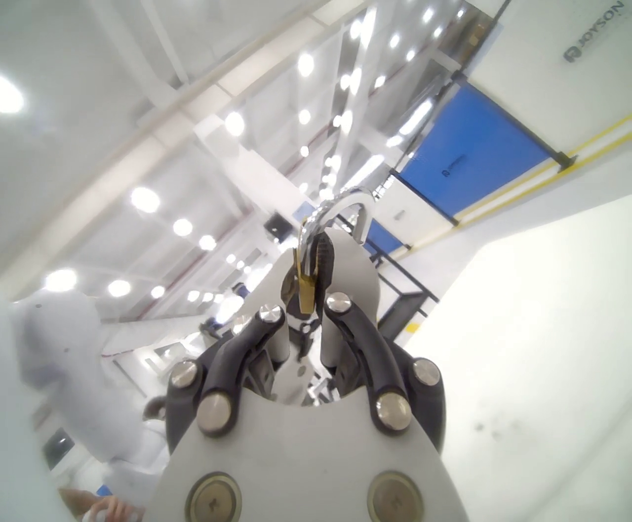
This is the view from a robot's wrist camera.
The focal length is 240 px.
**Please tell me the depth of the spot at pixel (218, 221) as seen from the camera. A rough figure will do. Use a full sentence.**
The spot at pixel (218, 221) appears at a camera distance of 557cm.

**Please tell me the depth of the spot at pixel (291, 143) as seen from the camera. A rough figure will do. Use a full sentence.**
The spot at pixel (291, 143) appears at a camera distance of 548cm.

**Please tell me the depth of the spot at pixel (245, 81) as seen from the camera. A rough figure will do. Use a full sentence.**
The spot at pixel (245, 81) appears at a camera distance of 355cm.

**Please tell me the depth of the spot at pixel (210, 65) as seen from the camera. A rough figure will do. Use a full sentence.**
The spot at pixel (210, 65) appears at a camera distance of 345cm.

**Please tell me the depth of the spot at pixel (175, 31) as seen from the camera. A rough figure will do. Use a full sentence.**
The spot at pixel (175, 31) appears at a camera distance of 282cm.

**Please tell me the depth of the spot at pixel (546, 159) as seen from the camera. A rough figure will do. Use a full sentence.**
The spot at pixel (546, 159) appears at a camera distance of 175cm.

